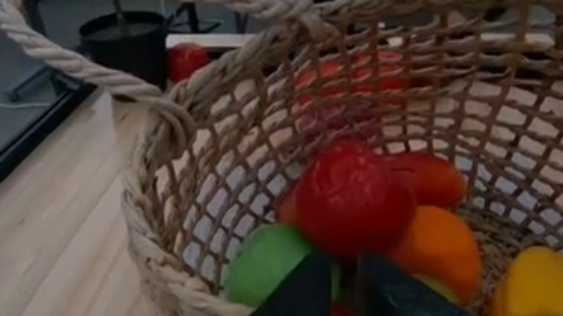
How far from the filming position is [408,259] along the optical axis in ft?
1.00

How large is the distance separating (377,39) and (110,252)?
30.0cm

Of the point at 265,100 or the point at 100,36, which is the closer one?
the point at 265,100

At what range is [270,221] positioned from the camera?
1.157 ft

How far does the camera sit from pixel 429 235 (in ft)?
1.01

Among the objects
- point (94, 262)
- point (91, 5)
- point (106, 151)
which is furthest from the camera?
point (91, 5)

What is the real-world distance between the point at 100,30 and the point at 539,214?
0.62 metres

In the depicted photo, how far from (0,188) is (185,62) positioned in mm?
296

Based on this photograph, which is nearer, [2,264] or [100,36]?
[2,264]

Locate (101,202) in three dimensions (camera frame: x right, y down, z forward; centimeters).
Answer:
(-18.6, 4.7, 51.4)

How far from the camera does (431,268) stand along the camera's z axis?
30.2 cm

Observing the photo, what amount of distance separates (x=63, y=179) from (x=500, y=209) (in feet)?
1.49

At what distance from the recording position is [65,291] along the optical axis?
0.41 m

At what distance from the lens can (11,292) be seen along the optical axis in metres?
0.41

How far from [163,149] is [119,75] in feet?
0.13

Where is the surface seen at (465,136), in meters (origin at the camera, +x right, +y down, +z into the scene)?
(0.141, -0.016, 0.366)

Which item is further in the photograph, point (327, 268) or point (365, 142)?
point (365, 142)

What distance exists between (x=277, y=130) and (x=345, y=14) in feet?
0.29

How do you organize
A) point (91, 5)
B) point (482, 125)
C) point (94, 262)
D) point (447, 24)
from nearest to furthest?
point (447, 24), point (482, 125), point (94, 262), point (91, 5)

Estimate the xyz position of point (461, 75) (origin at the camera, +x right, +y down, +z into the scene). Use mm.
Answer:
(127, -57, 342)

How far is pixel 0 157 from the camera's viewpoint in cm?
57.7

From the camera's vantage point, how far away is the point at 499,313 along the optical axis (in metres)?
0.29

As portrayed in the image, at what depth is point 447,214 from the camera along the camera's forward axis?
1.064 feet
